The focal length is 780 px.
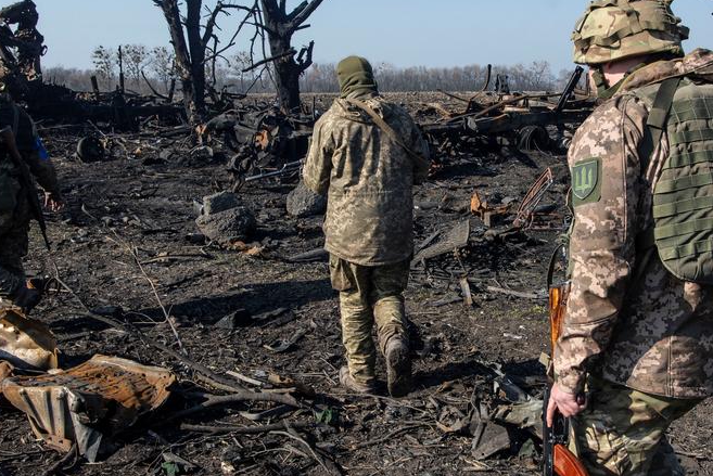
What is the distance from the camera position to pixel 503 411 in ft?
14.2

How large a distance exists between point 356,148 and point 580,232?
9.23 ft

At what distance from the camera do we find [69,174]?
558 inches

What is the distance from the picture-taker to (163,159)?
611 inches

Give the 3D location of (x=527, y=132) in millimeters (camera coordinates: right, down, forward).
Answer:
(3301, -2016, 14855)

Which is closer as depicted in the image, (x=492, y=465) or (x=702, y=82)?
(x=702, y=82)

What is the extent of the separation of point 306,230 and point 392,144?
474cm

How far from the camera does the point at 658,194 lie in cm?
221

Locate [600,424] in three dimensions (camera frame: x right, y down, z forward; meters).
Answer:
(0.78, 0.60, 2.41)

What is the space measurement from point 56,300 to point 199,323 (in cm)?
144

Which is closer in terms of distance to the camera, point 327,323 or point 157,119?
point 327,323

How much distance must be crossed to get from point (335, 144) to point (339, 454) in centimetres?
191

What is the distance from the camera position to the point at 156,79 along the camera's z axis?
6779 cm

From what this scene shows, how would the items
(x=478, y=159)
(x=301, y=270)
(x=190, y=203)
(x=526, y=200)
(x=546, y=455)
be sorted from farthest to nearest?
(x=478, y=159), (x=190, y=203), (x=526, y=200), (x=301, y=270), (x=546, y=455)

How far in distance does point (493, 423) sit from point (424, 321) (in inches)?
80.1

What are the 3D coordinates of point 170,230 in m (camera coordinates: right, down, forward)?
(-2.22, -0.08, 9.92)

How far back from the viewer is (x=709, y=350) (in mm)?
2301

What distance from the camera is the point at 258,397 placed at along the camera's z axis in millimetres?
4654

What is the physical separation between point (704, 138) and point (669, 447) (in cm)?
118

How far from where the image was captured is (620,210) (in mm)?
2205

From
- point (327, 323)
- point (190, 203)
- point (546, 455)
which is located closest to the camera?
point (546, 455)

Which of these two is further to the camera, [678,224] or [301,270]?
[301,270]

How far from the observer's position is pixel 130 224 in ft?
33.0
